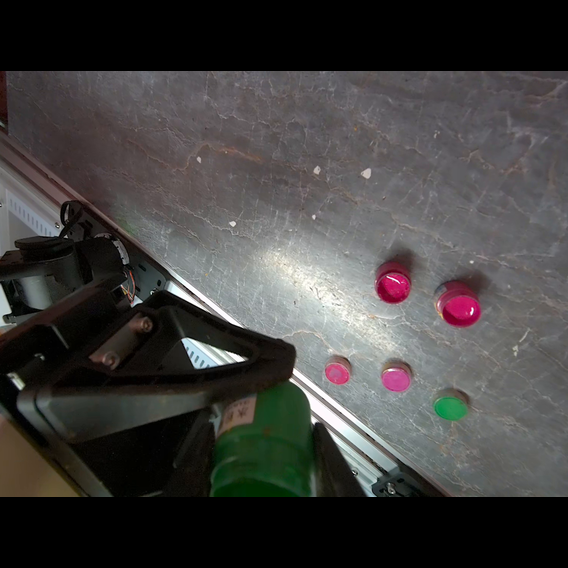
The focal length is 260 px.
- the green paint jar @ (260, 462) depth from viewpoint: 0.07 m
